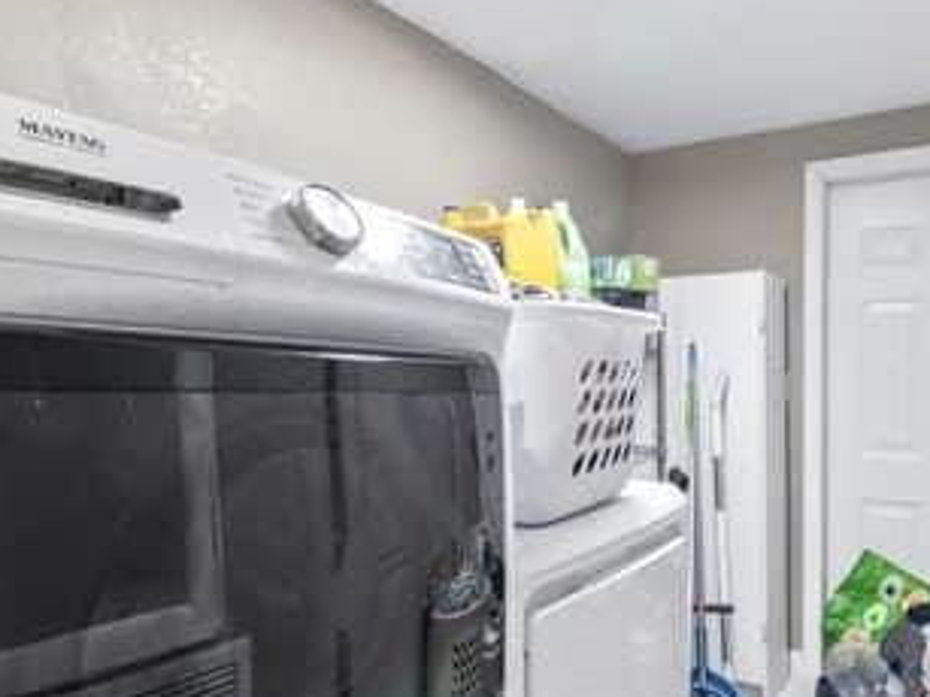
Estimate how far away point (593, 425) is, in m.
1.143
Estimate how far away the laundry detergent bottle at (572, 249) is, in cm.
194.6
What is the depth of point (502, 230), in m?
1.839
